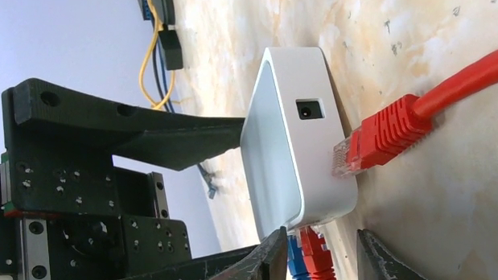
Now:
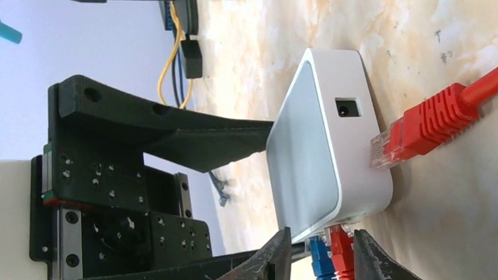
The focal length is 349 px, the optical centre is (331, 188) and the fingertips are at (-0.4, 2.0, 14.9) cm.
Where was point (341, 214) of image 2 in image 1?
[307, 219]
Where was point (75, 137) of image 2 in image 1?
[34, 144]
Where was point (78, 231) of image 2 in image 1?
[44, 241]
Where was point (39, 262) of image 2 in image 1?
[3, 276]
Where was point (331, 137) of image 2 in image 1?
[292, 142]
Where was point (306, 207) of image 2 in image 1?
[277, 209]
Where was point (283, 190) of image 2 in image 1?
[257, 189]
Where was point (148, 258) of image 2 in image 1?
[123, 262]
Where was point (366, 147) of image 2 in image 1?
[330, 153]
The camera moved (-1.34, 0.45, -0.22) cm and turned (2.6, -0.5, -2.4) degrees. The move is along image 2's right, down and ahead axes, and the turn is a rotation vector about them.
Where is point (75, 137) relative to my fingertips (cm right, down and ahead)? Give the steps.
Match in image 1: (34, 144)
Lens distortion: small
With the camera's turn undone = (34, 144) rotated by (-2.6, 0.5, 2.4) degrees = (43, 148)
Parallax in x = 43 - 75 = -32 px
Pixels from centre = 43 - 331 = -288 px
Depth = (focal length · move right - pixels from centre · move ahead) / parallax = (349 · (-1.34) - (-288) · (-0.22)) / (-32) = (-467.66 - 63.36) / (-32) = -531.02 / (-32) = 16.6 cm
Right of the camera ≈ -12.4 cm
Down from the camera ≈ -2.5 cm
From the fingertips = (right, down, depth) - fingertips = (-12.4, -2.5, 16.6) - (-0.4, 2.0, 14.9) = (-12.0, -4.5, 1.7) cm
Between the fingers? no
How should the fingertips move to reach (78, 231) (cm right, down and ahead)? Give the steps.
Match in image 1: (44, 241)
Lens distortion: small
With the camera's turn undone = (44, 241) rotated by (-2.6, 0.5, 2.4) degrees = (45, 245)
Parallax in x = 45 - 78 = -33 px
Pixels from centre = 45 - 331 = -286 px
Depth = (focal length · move right - pixels from centre · move ahead) / parallax = (349 · (-1.34) - (-286) · (-0.22)) / (-33) = (-467.66 - 62.92) / (-33) = -530.58 / (-33) = 16.1 cm
Right of the camera ≈ -11.9 cm
Down from the camera ≈ 2.0 cm
From the fingertips = (right, down, depth) - fingertips = (-11.9, 2.0, 16.1) - (-0.4, 2.0, 14.9) = (-11.5, 0.0, 1.2) cm
Between the fingers? no
